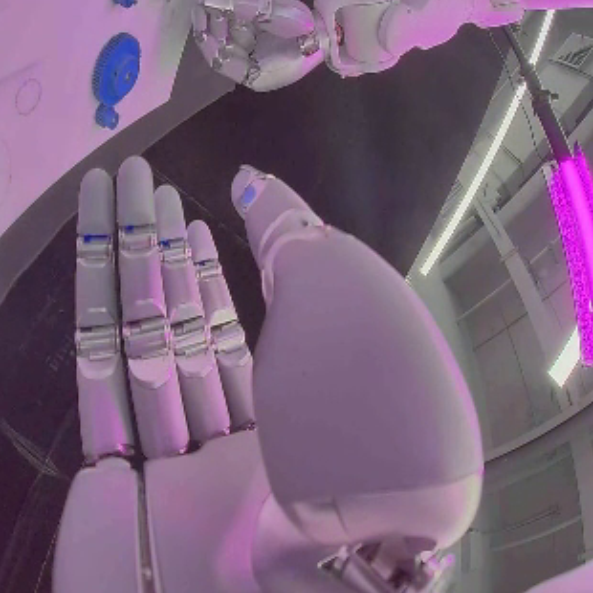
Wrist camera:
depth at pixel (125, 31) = 157mm
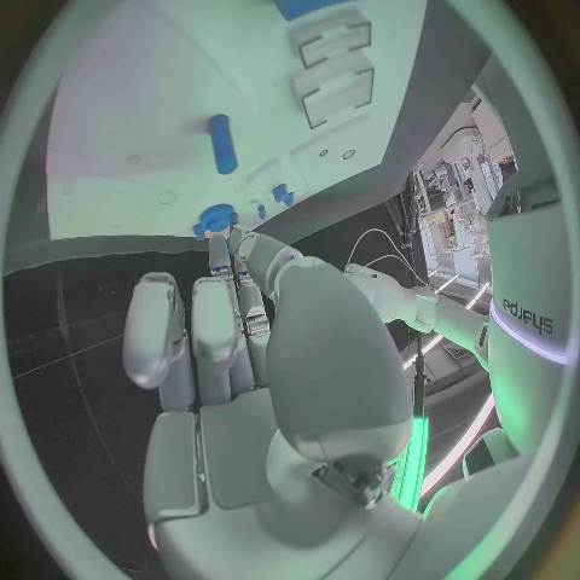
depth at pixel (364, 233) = 656mm
